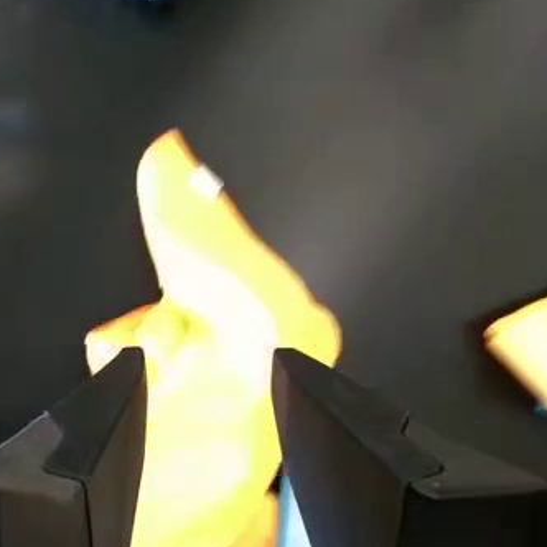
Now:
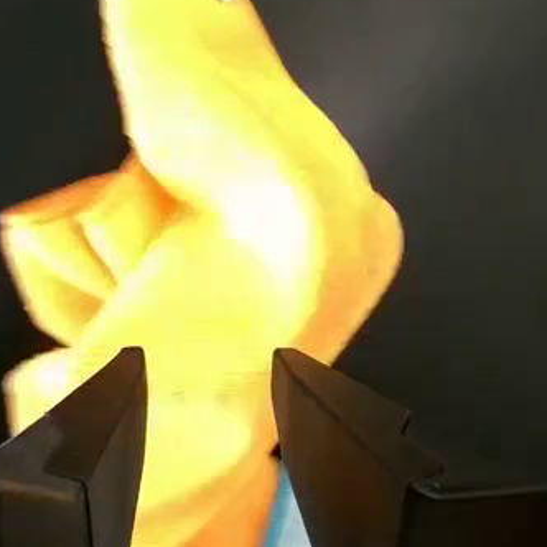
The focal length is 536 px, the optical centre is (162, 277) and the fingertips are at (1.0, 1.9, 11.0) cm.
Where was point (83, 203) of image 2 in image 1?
[134, 322]
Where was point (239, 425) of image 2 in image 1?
[239, 457]
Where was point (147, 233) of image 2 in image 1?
[175, 340]
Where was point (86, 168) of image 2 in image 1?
[135, 304]
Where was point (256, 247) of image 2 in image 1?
[244, 347]
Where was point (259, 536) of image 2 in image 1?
out of view
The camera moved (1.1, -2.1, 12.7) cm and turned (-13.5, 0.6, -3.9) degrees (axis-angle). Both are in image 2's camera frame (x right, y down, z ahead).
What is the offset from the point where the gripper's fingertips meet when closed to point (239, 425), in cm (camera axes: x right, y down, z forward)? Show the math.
In image 1: (239, 457)
Lens distortion: small
With the camera's turn undone = (239, 457) rotated by (13.5, -0.6, 3.9) degrees = (222, 329)
Parallax in y = 329 − 425 = -96 px
Pixels from centre = 329 − 277 = 52 px
Depth = (focal length × move down − pixels from centre × move ahead) ÷ parallax = (536 × (-2.1) − 52 × 12.7) ÷ (-96) = (-1125.6 − 660.4) ÷ (-96) = -1786 ÷ (-96) = 18.6 cm
Right of the camera = (x − centre x) × depth ÷ focal length = (239 − 162) × 18.6 ÷ 536 = 2.7 cm
Down from the camera = (y − centre y) × depth ÷ focal length = (425 − 277) × 18.6 ÷ 536 = 5.1 cm
Offset = (right, down, depth) − fingertips = (2.7, 5.1, 18.6) − (1.0, 1.9, 11.0) = (1.7, 3.2, 7.6) cm
Is that point where the fingertips would close? no
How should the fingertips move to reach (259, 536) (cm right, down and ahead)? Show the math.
In image 1: out of view, so can't triangulate
Depth ≈ 24.2 cm
Right of the camera = (x − centre x) × depth ÷ focal length = (259 − 162) × 24.2 ÷ 536 = 4.4 cm
Down from the camera = (y − centre y) × depth ÷ focal length = (536 − 277) × 24.2 ÷ 536 = 11.7 cm
Offset = (right, down, depth) − fingertips = (4.4, 11.7, 24.2) − (1.0, 1.9, 11.0) = (3.4, 9.8, 13.2) cm
Is that point where the fingertips would close? no
